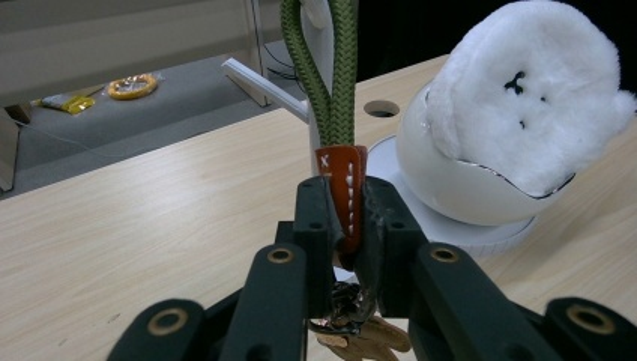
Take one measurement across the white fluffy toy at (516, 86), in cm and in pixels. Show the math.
Physical span ≈ 12.9 cm
Edges: (466, 35), (592, 162)
Span in the image = sqrt((592 - 466)^2 + (162 - 35)^2) = 179 px
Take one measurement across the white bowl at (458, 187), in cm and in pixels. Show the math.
Physical span ≈ 11.8 cm
Edges: (398, 128), (536, 213)
Span in the image = sqrt((536 - 398)^2 + (213 - 128)^2) = 162 px
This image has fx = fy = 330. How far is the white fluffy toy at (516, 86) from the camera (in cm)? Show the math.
Depth = focal length * physical span / span in the image = 330 * 12.9 / 179 = 23.8 cm
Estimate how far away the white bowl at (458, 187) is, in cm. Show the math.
Depth = focal length * physical span / span in the image = 330 * 11.8 / 162 = 24.0 cm
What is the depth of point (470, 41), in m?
0.216
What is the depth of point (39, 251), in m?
0.283
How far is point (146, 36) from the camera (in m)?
1.324
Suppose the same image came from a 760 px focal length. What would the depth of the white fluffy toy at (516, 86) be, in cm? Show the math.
Depth = focal length * physical span / span in the image = 760 * 12.9 / 179 = 54.8 cm
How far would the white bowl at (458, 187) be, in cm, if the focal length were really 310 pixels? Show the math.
Depth = focal length * physical span / span in the image = 310 * 11.8 / 162 = 22.6 cm
